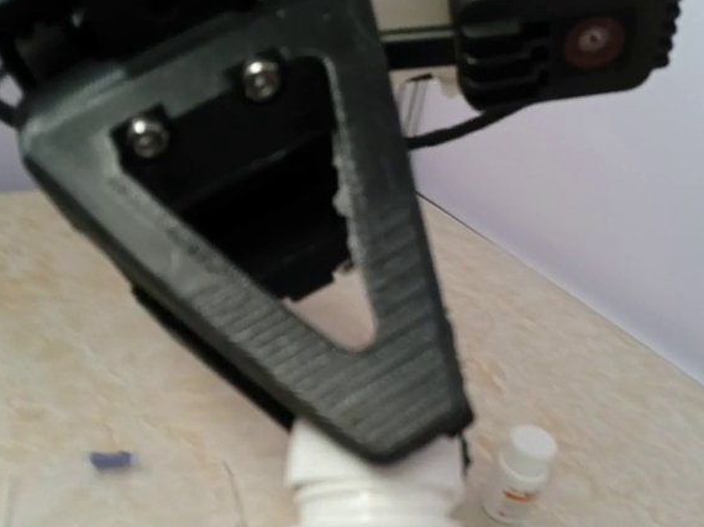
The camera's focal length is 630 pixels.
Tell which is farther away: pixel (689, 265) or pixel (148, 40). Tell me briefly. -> The farther one is pixel (689, 265).
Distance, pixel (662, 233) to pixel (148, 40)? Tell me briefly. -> Just about 64.4 centimeters.
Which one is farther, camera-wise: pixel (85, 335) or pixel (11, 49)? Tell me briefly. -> Pixel (85, 335) sits farther back.
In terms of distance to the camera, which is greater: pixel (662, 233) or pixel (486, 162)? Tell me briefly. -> It's pixel (486, 162).
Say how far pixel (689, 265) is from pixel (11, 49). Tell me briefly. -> approx 65.3 centimeters
